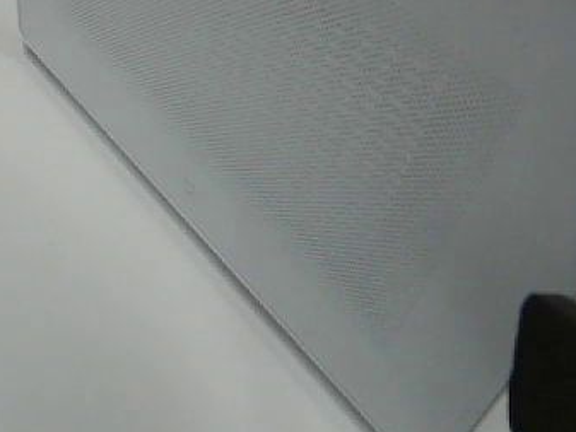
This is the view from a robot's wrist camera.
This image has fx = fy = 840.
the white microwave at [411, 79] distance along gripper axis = 0.16 m
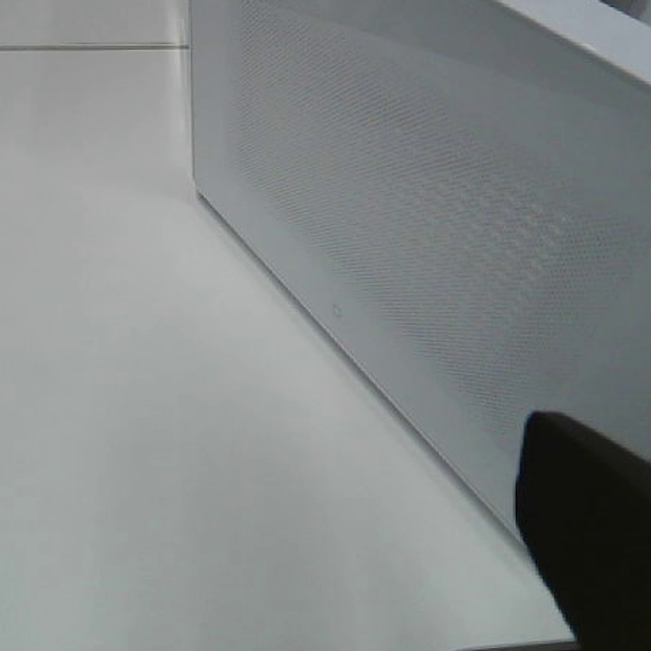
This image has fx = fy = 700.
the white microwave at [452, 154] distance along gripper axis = 0.19 m
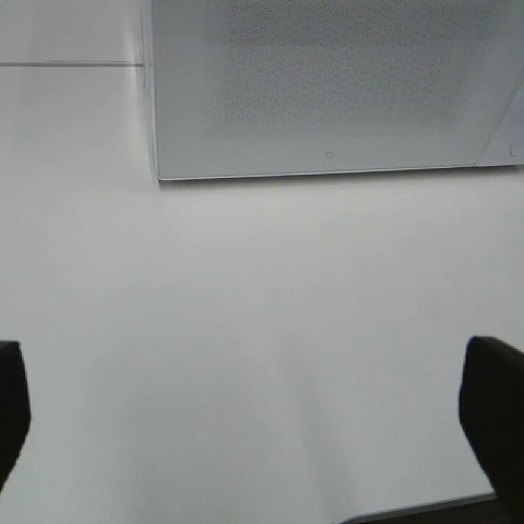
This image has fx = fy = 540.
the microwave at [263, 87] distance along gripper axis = 0.36 m
